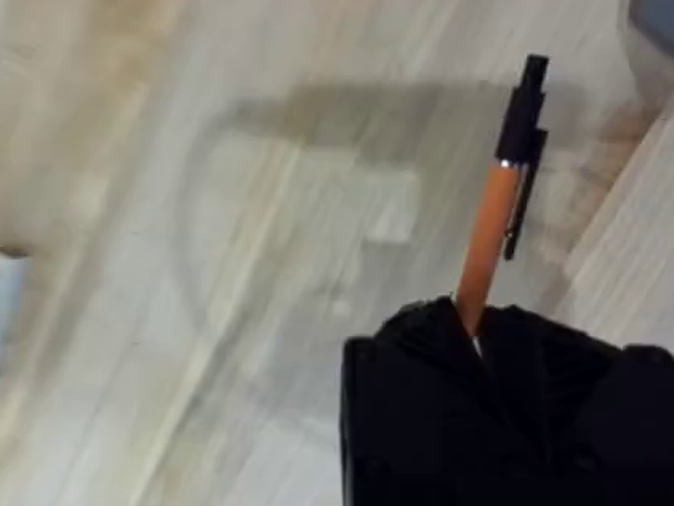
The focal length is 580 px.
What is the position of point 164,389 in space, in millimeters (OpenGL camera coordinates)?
(-101, -80, -335)

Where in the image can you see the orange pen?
(492,240)

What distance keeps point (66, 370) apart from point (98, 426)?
1.53 inches

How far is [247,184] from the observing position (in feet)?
1.005

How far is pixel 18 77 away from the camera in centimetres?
31.2

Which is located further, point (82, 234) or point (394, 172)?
point (82, 234)

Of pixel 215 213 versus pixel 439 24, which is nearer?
pixel 439 24

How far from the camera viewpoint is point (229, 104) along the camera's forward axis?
11.80 inches

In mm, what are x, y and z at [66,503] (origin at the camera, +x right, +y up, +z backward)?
(-170, -157, -359)

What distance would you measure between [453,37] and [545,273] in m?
0.122

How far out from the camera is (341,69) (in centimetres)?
28.9

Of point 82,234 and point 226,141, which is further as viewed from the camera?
point 82,234

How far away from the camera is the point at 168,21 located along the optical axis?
296mm

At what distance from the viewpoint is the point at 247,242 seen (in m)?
0.312

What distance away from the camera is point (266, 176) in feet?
0.998

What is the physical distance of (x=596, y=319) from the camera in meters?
0.292

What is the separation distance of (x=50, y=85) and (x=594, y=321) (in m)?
0.308

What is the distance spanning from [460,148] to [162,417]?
0.740 ft
